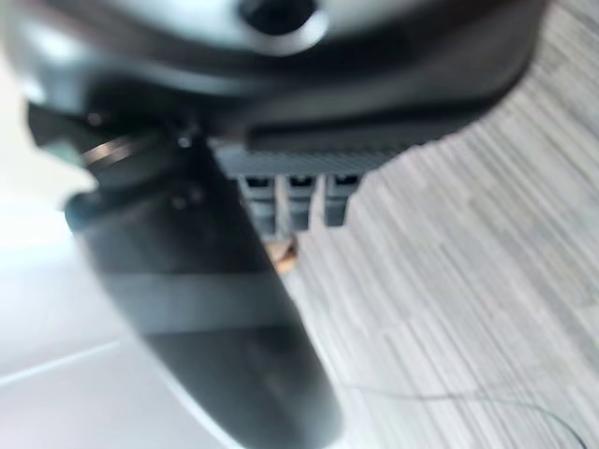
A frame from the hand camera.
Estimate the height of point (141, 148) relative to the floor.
65.1 centimetres.
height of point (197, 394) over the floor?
65.2 centimetres.
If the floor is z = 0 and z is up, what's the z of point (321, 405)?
61.7 centimetres.
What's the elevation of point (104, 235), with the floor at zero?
66.2 centimetres.
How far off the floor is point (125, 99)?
65.2 centimetres.
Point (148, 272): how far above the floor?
65.6 centimetres.
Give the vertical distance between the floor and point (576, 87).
0.0 centimetres.
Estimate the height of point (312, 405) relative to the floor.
62.1 centimetres.
